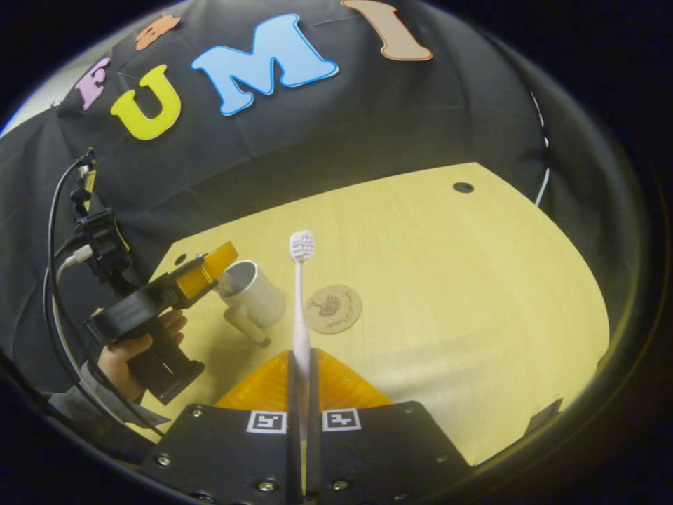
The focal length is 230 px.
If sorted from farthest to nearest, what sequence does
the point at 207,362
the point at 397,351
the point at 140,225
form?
1. the point at 140,225
2. the point at 207,362
3. the point at 397,351

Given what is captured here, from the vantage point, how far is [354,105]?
457mm

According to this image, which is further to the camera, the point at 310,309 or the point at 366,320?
the point at 310,309

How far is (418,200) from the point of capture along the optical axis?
0.507 metres

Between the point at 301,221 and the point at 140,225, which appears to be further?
the point at 140,225

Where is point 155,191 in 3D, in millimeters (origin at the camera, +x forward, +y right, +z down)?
(626, -676, -280)

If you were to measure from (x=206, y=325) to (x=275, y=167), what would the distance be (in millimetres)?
514

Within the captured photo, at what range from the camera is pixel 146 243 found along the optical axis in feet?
2.598

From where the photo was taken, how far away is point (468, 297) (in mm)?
288

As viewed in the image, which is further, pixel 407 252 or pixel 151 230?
pixel 151 230

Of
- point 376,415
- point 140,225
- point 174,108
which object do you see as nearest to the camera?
point 376,415

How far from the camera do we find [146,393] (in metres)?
0.243

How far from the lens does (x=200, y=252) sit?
1.982 ft

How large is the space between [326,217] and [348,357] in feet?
1.274

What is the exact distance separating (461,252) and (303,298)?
29.0cm

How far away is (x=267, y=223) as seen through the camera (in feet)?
2.043

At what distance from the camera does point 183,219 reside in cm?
72.5

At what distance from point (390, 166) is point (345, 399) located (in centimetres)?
63.3

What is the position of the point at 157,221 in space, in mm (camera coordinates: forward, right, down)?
(718, -738, -159)

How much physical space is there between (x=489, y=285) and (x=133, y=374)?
46.5 centimetres

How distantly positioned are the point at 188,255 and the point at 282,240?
357mm

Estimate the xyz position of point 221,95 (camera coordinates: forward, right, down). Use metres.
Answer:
(0.424, -0.296, -0.517)

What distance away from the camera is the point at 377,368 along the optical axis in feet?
0.806
